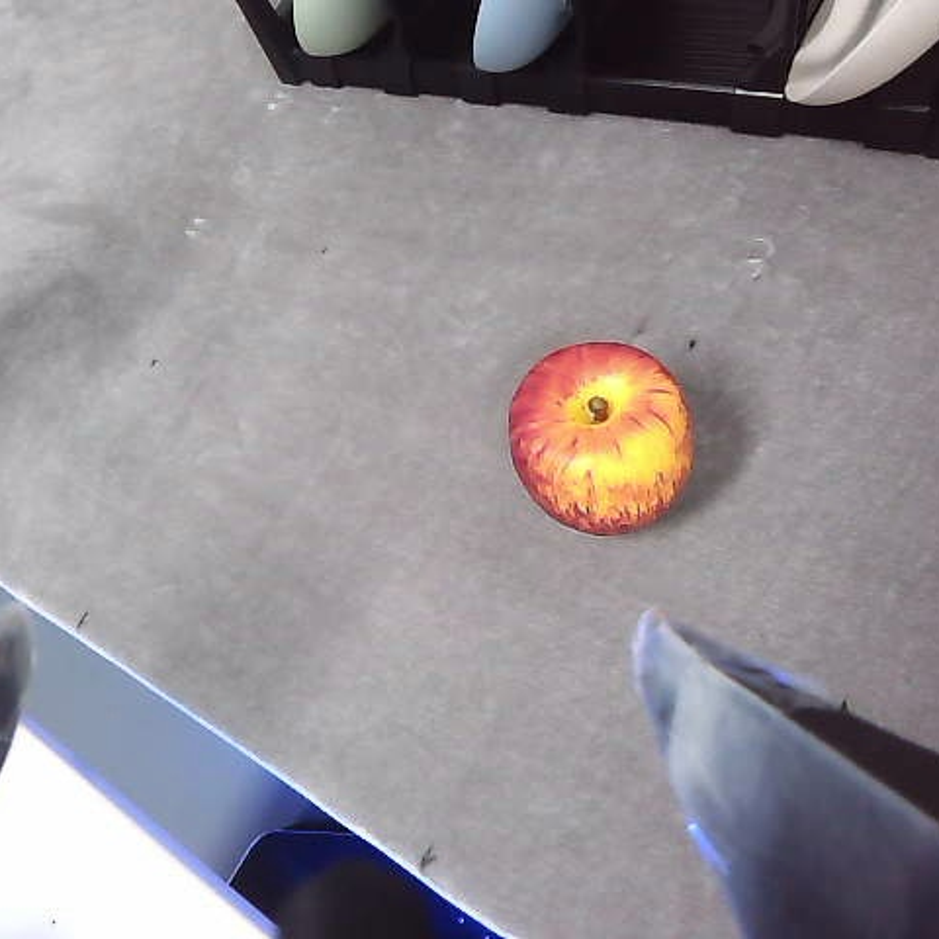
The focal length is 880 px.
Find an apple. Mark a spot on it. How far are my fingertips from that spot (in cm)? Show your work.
Where the fingertips would meet: at (339, 636), depth: about 13.4 cm
Apple: at (601, 429), depth: about 32.8 cm
Ahead = object depth - fingertip depth = 32.8 - 13.4 = 19.4 cm
Right of the fingertips: about 9.7 cm
Down from the fingertips: about -4.0 cm
Total distance = sqrt(ahead^2 + right^2 + down^2) = sqrt(19.4^2 + 9.7^2 + (-4.0)^2) = 22.1 cm
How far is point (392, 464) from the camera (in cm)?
43.0
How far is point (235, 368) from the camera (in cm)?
49.9
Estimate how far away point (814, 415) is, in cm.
36.4
